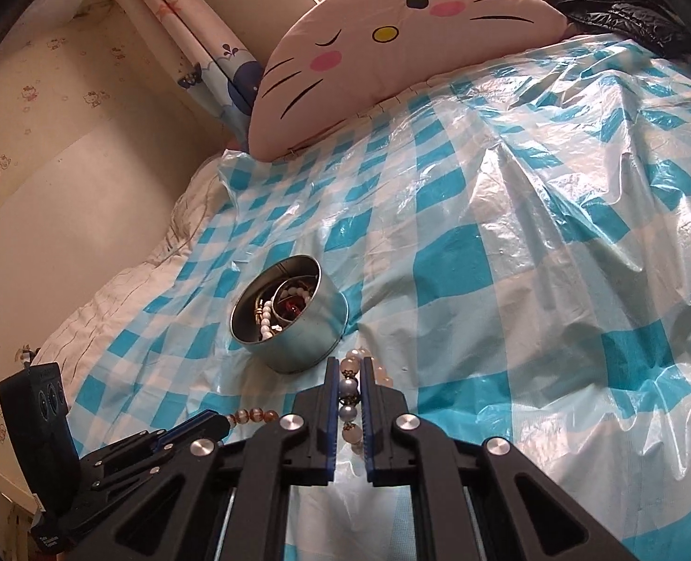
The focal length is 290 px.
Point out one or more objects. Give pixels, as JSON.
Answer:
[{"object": "pale bracelet", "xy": [350, 399]}]

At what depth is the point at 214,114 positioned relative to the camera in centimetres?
84.8

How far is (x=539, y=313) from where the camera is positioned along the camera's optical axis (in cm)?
13.1

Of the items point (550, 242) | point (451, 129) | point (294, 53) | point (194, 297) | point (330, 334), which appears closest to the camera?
point (550, 242)

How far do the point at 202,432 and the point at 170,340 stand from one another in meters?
0.28

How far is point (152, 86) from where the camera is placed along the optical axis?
0.88 metres

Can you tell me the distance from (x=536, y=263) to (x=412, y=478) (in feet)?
0.47

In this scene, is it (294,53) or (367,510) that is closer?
(367,510)

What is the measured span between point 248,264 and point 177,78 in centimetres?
90.2

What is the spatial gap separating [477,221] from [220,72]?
1042mm

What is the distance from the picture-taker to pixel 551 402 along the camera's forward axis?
0.344ft

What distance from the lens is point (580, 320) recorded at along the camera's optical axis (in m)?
0.11

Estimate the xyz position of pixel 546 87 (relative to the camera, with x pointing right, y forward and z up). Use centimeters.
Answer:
(34.1, 32.0, 34.1)

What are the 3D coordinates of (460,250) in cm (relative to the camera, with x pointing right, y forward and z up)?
(8.1, 19.2, 2.2)

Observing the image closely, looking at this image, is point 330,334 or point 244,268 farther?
point 244,268

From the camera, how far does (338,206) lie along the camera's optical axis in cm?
39.0

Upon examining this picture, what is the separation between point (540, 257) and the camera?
0.14 m

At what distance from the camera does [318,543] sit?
0.10 metres
